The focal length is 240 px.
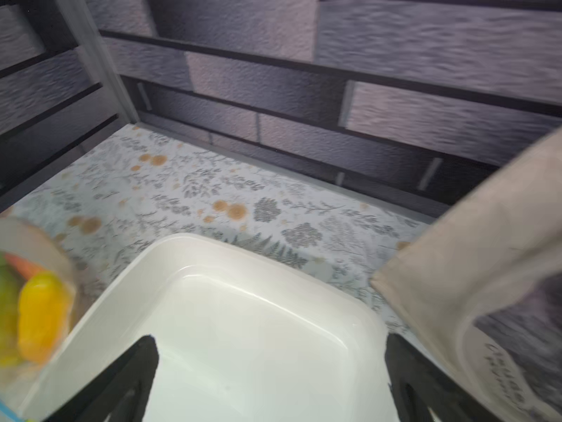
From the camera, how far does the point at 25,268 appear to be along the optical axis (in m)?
0.27

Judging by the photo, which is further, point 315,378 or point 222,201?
point 222,201

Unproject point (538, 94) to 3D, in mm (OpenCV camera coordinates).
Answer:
(341, -144, 336)

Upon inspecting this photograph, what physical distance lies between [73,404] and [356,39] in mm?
461

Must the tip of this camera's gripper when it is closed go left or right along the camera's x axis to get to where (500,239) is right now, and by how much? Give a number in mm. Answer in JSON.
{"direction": "right", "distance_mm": 209}

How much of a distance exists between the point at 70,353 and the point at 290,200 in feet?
1.30

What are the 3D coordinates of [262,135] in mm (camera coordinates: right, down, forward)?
(-44, -167, 562)

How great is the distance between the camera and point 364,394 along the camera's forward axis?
29.2 centimetres

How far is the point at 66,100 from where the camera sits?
56.1 centimetres

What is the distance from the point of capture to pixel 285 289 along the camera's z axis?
35.8 cm

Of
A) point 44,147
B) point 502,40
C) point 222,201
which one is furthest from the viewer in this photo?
point 44,147

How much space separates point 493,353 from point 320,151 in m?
0.40

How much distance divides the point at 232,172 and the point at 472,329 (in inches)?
18.55

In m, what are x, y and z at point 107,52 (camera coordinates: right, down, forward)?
(-0.446, -0.379, 0.583)

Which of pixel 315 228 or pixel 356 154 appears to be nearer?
pixel 315 228

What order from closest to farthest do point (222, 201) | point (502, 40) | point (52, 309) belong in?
point (52, 309) → point (502, 40) → point (222, 201)

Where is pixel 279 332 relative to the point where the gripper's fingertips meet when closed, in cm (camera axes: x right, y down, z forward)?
(0.3, 11.3, 24.8)

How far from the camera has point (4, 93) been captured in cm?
45.7

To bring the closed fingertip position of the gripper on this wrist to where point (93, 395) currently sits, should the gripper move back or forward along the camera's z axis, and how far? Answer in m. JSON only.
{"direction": "back", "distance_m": 0.034}

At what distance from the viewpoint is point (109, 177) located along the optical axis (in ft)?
1.73

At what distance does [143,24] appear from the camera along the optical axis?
19.31 inches

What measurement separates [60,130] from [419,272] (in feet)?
2.70

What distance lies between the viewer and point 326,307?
339 millimetres

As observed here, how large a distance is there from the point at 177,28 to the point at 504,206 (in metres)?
0.59

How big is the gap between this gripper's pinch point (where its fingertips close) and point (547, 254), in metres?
0.23

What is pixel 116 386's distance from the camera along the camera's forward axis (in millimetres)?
68

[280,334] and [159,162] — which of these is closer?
[280,334]
